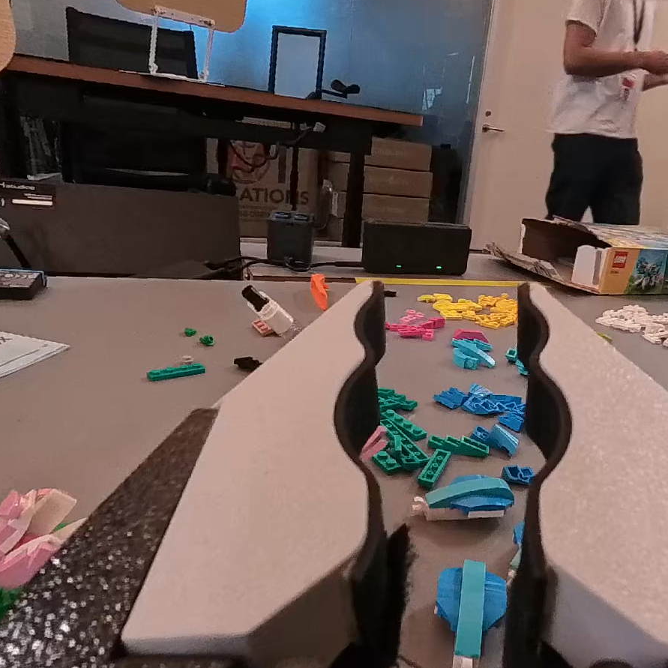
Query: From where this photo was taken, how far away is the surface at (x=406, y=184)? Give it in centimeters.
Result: The depth is 430.0 centimeters.
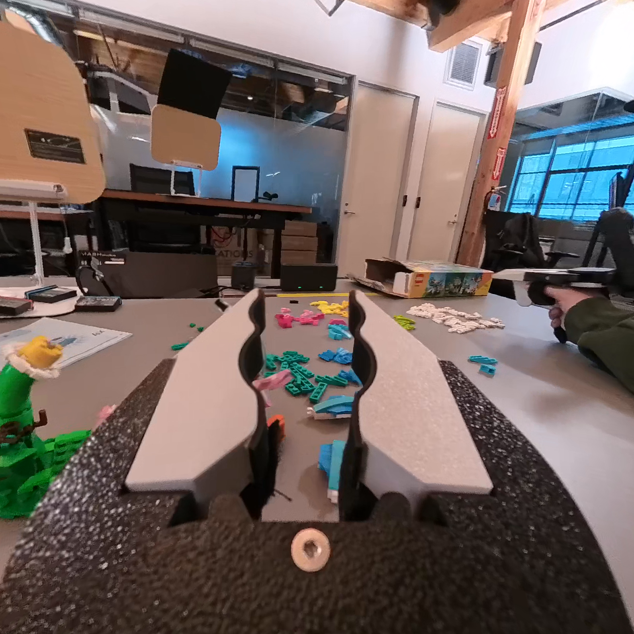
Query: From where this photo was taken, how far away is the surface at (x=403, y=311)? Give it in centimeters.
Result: The depth is 61.6 centimeters.
